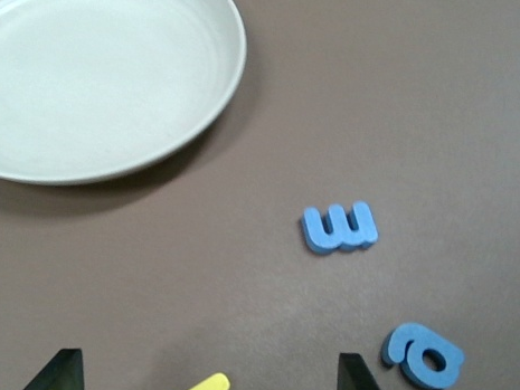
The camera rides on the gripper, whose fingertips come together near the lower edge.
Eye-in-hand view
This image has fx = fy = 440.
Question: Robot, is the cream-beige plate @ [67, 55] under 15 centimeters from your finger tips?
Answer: No

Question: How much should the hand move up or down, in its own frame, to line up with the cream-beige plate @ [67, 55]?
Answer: 15.2 centimeters up

